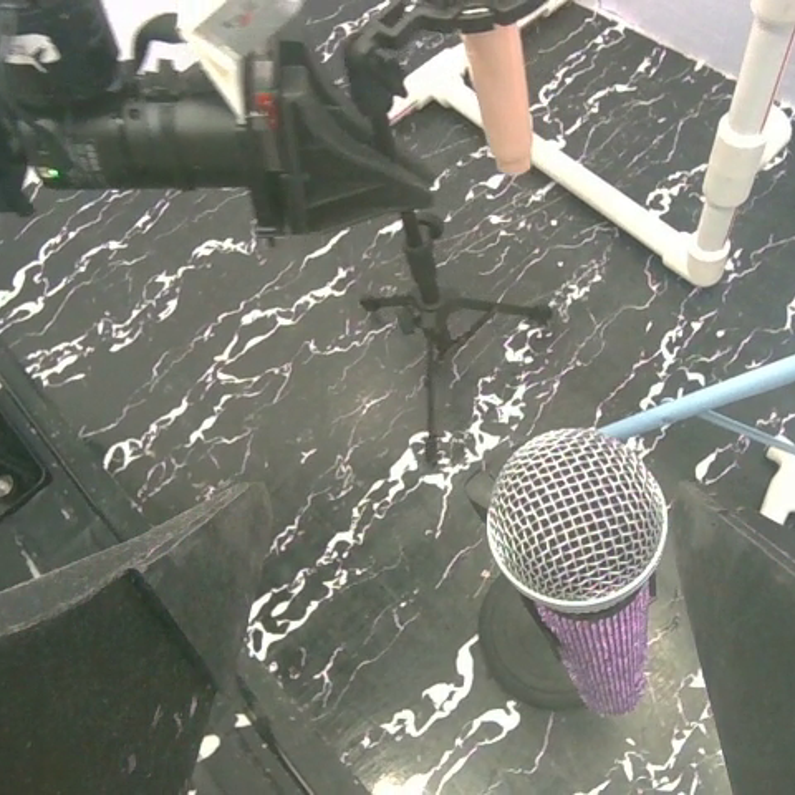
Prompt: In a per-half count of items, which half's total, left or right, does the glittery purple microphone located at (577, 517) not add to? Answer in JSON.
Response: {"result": "left"}

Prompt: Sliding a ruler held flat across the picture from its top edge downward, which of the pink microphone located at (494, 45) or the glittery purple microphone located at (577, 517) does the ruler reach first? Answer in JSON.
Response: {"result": "the pink microphone"}

